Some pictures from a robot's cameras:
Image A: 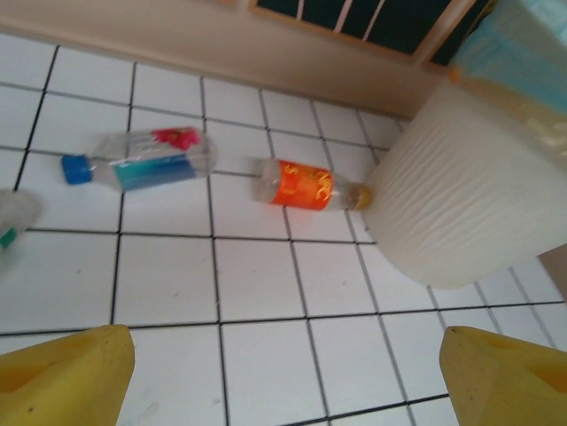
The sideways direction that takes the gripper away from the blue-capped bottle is right.
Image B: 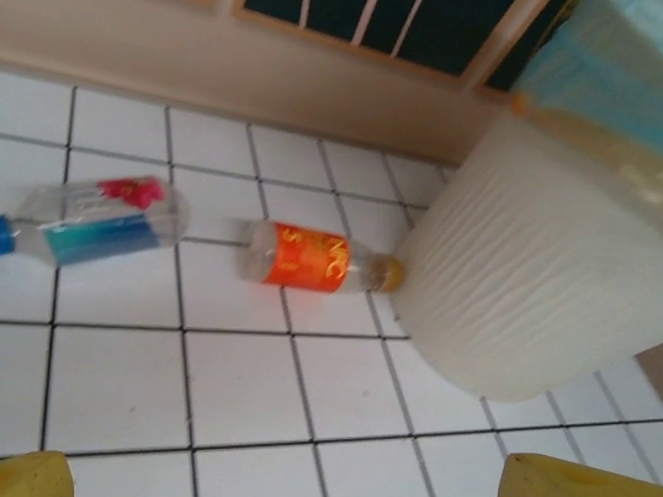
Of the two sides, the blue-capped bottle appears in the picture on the left.
